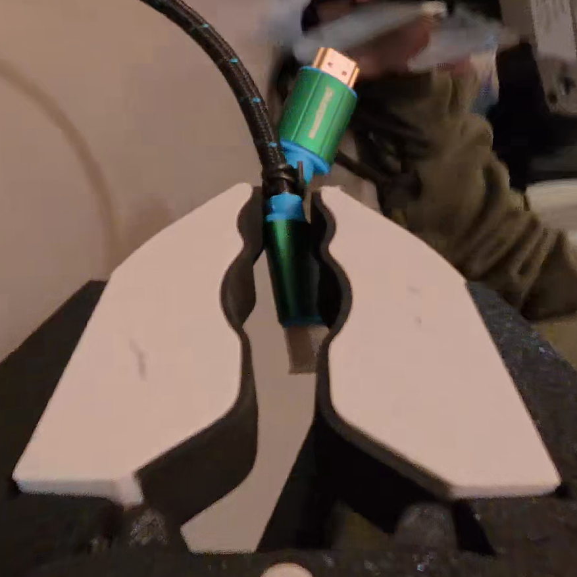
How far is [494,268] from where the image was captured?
490 mm

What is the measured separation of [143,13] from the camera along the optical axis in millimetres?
256

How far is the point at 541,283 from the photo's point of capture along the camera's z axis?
0.487 meters

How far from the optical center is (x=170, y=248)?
0.102 metres

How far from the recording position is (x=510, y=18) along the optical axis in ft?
0.798

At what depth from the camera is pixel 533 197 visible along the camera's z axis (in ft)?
13.508

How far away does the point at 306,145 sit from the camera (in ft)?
0.455

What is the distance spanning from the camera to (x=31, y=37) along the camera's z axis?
20.7cm

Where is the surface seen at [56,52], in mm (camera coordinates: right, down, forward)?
(-98, -103, 216)

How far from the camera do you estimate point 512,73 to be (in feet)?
3.586
